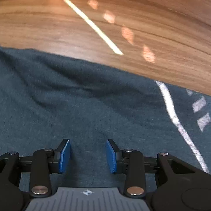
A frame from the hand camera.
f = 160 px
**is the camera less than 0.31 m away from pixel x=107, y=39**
Yes

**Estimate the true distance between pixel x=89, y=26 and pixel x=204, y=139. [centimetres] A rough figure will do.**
I get 25 cm.

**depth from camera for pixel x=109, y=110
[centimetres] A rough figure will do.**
I'd estimate 19 cm.

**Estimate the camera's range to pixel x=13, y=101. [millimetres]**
Roughly 180 mm.

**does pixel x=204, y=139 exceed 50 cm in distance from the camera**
No

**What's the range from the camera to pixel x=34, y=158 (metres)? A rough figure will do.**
Somewhere near 0.08 m.

